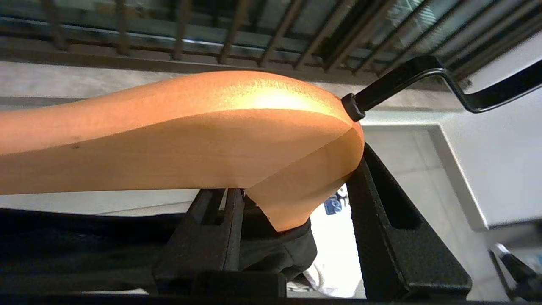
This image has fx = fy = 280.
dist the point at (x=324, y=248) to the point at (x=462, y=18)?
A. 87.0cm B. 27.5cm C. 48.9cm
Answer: A
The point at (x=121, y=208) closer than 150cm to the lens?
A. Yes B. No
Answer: A
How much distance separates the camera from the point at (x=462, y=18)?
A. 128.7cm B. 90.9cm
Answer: B
